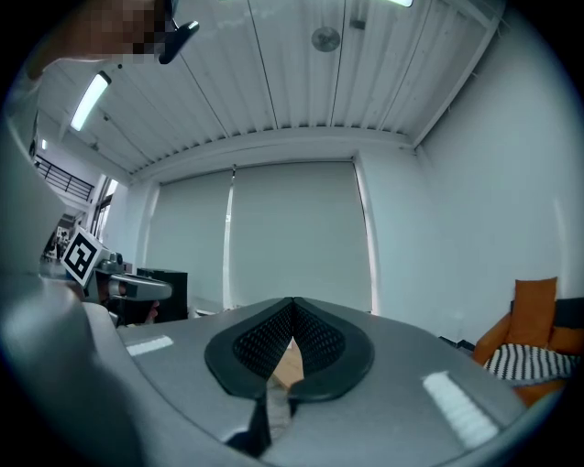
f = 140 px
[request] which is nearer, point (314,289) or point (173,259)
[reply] point (314,289)
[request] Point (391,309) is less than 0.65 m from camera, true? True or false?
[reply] false
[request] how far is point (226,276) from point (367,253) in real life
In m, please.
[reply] roughly 1.69 m
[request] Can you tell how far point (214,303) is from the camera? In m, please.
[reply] roughly 1.53 m
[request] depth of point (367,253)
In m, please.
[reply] roughly 1.43 m
